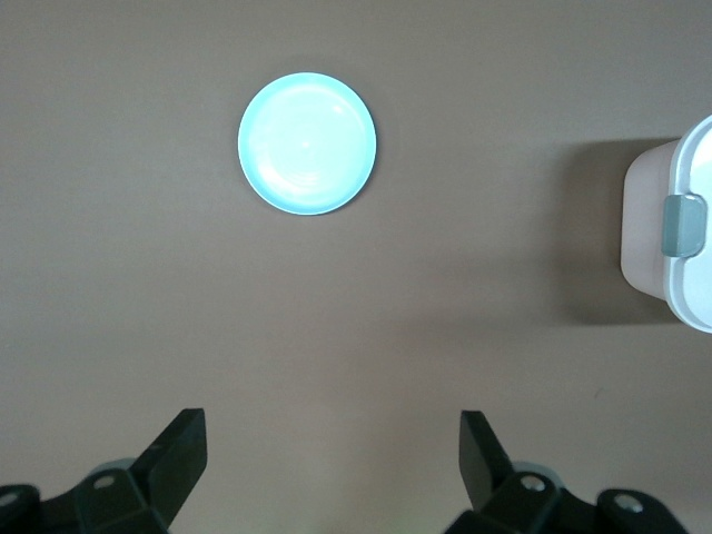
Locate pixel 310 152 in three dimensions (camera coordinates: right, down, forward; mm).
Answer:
(-66, -162, 589)

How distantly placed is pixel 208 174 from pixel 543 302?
50.6cm

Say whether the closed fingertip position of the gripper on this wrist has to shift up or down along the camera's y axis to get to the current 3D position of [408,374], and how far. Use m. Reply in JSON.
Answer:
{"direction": "down", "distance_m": 0.088}

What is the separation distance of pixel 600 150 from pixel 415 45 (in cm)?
28.8

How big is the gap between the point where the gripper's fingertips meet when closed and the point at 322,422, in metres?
0.511

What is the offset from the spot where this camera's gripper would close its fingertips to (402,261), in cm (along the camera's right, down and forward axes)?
(7.1, -7.6, 44.6)

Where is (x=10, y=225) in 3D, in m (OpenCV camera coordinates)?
(-0.504, -0.067, 0.618)

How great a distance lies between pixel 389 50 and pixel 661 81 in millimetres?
364

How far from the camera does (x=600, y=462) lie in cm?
64.4

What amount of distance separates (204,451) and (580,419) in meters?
0.633

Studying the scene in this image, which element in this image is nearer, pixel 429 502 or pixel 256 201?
pixel 256 201

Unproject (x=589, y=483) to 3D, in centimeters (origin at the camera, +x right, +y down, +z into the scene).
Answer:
(34.9, 32.2, 64.9)

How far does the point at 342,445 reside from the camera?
650mm

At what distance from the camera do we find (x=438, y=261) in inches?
23.98

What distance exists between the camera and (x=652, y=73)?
1.864 feet

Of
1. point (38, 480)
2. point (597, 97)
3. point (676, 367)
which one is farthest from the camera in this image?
point (38, 480)

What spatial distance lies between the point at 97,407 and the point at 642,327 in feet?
2.681

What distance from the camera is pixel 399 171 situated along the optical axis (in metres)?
0.594

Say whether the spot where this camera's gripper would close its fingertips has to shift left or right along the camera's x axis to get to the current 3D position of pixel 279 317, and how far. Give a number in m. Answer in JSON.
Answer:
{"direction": "left", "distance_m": 0.105}

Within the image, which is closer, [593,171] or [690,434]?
[593,171]

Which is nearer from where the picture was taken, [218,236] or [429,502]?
[218,236]

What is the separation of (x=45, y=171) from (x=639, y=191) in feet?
2.624

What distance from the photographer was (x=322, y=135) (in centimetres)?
58.5

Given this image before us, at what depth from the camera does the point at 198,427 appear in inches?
5.69

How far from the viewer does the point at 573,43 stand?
566mm

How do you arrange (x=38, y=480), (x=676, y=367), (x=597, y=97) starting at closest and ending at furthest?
(x=597, y=97) < (x=676, y=367) < (x=38, y=480)

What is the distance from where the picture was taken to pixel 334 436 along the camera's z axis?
2.127ft
